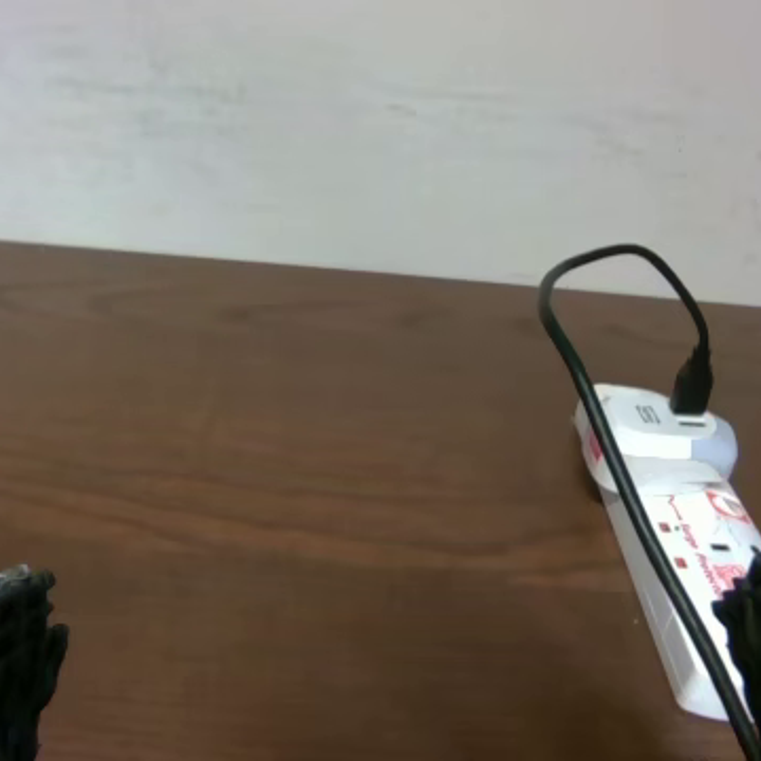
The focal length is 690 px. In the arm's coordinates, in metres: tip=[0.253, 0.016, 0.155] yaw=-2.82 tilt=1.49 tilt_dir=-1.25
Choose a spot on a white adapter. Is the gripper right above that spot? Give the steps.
White adapter: pixel (681, 451)
Where the gripper would land: below the image
Offset right in the image ≈ 0.166 m
Offset up in the image ≈ 0.230 m
Image right, in the arm's axes = (cos(yaw), sin(yaw)) = (cos(-2.82), sin(-2.82)) = (-0.949, -0.316)
Image up, in the arm's axes = (-sin(yaw), cos(yaw)) = (0.316, -0.949)
Move = offset right × image right + offset up × image up = 0.166 × (-0.949, -0.316) + 0.230 × (0.316, -0.949) = (-0.085, -0.271) m
Target = tip + move = (0.253, 0.016) + (-0.085, -0.271) = (0.168, -0.255) m
Distance to move = √((-0.085)² + (-0.271)²) = 0.284 m
Lined up (within 0.02 m)? 0.284 ≥ 0.02, so no
